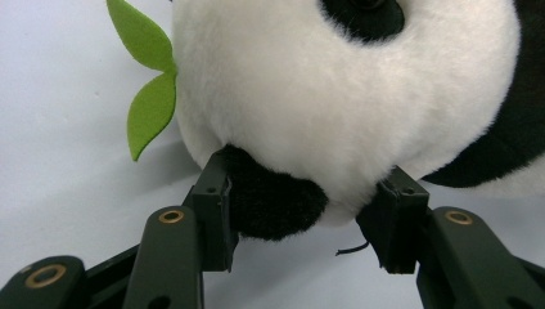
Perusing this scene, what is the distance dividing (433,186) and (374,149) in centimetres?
14.1

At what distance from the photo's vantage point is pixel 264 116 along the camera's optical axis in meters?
0.08

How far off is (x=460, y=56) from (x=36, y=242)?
0.15 meters

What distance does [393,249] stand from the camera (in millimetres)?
71

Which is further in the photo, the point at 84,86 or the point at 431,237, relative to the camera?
the point at 84,86

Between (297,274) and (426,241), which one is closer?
(426,241)

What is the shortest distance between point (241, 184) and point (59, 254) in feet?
0.26

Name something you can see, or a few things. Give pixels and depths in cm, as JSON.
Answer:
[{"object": "green leaf", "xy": [149, 110], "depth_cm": 9.6}]

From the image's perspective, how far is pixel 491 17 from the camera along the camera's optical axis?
0.08 meters

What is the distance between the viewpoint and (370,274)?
0.14 m

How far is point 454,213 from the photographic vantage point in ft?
0.22

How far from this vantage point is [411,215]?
68 mm

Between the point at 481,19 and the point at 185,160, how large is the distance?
125 mm

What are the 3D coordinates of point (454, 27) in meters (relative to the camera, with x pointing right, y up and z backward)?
(0.047, 0.033, -0.071)

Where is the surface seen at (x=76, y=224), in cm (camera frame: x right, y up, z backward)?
(-7.8, -2.8, -11.0)

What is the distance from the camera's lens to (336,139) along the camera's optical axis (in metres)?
0.07

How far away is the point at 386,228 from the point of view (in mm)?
72
